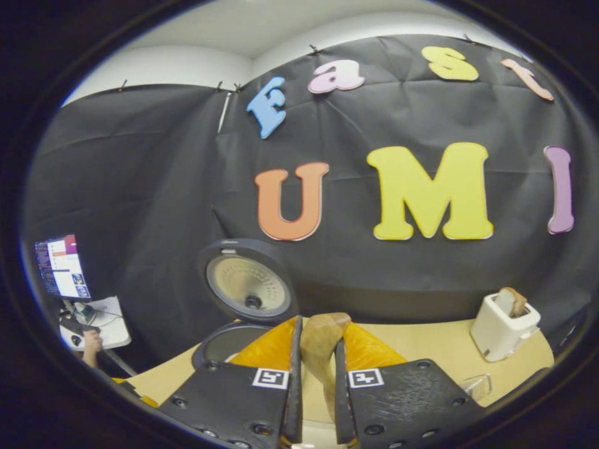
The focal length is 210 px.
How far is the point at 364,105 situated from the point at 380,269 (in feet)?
2.107

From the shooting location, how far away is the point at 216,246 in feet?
1.256

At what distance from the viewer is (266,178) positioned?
2.826ft

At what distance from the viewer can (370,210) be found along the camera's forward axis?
0.606 metres

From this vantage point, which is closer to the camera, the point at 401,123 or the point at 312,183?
the point at 401,123

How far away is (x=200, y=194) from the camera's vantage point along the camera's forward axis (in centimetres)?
100.6

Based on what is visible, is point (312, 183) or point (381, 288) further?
point (312, 183)

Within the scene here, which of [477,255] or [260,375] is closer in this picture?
[260,375]

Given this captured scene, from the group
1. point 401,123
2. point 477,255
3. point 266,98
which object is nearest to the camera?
point 477,255

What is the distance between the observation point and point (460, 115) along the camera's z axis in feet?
1.306

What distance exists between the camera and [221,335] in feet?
1.254

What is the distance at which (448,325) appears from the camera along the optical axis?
46.0 centimetres

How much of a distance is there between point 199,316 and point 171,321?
17.3 cm

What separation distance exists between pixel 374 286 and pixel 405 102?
70.9 centimetres

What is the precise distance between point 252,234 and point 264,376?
2.832 feet

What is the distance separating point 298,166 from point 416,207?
0.471 meters

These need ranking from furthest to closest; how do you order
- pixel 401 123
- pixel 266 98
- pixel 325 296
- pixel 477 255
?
pixel 266 98 → pixel 325 296 → pixel 401 123 → pixel 477 255

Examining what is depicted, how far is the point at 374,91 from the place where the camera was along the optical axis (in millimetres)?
558

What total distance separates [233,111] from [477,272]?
1.444 metres

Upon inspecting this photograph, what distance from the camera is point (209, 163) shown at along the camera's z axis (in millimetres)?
1048

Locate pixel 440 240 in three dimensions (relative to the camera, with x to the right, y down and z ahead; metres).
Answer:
(0.397, 0.041, 0.481)

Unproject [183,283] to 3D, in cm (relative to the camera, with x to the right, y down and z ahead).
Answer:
(-59.4, 31.9, 87.6)

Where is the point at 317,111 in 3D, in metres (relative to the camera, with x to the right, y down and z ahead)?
(0.064, -0.527, 0.716)
